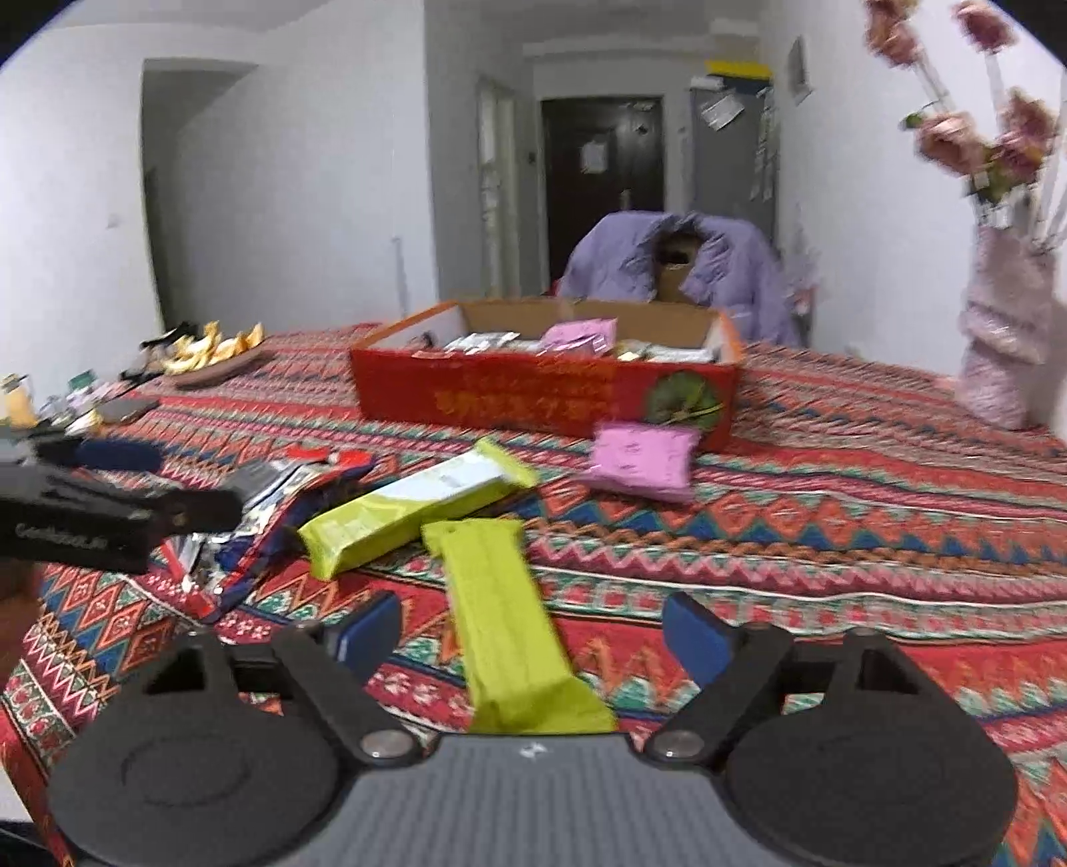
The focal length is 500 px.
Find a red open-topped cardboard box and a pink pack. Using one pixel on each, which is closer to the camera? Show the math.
Red open-topped cardboard box: at (533, 399), depth ≈ 37.0 cm
Pink pack: at (639, 459), depth ≈ 30.8 cm
Depths: 30.8 < 37.0
Answer: pink pack
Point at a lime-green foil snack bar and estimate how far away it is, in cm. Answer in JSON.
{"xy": [506, 627], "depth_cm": 19.2}
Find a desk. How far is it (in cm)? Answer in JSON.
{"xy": [833, 533], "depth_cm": 26.1}
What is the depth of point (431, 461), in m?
0.359
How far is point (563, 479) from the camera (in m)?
0.328
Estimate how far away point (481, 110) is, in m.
2.803
